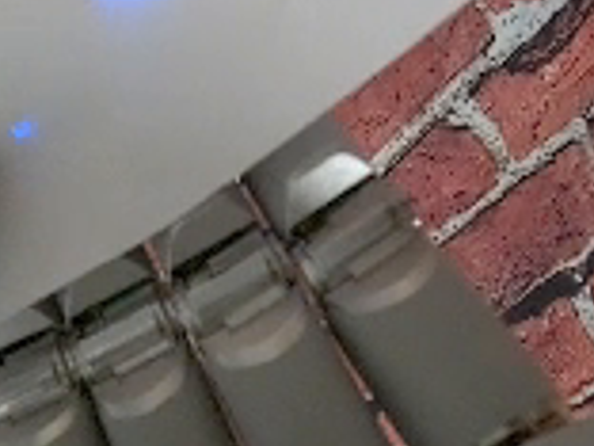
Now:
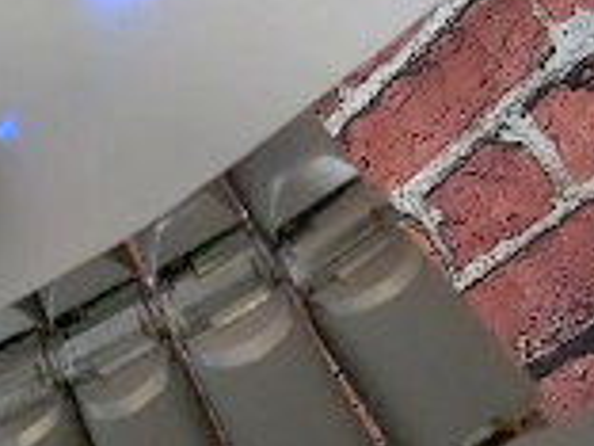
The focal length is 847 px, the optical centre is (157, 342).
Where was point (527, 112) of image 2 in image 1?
[471, 96]
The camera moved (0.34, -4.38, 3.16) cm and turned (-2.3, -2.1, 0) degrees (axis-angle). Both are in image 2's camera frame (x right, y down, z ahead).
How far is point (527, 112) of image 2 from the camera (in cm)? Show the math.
In image 1: (471, 96)
Lens distortion: small, but non-square pixels can throw off triangulation
Depth ≈ 52.5 cm
